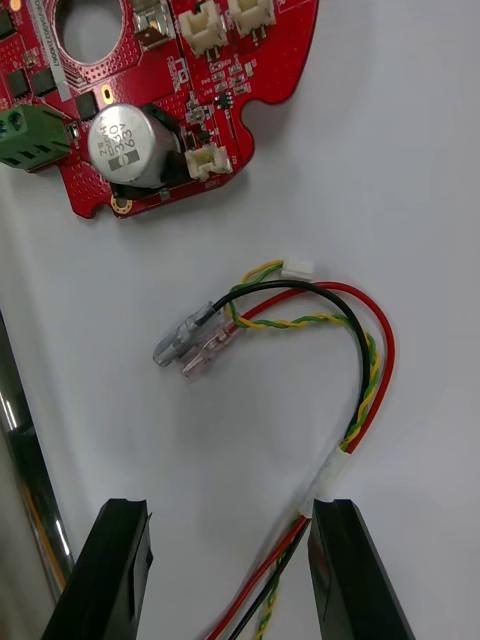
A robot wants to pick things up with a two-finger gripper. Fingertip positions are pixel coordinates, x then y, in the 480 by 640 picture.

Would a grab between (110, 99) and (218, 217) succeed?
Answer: Yes

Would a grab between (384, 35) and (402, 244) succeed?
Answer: No

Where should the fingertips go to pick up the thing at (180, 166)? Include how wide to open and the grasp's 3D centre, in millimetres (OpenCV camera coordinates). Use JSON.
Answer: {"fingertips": [[138, 56], [179, 234]], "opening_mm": 40, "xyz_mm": [-17, -40, 92]}

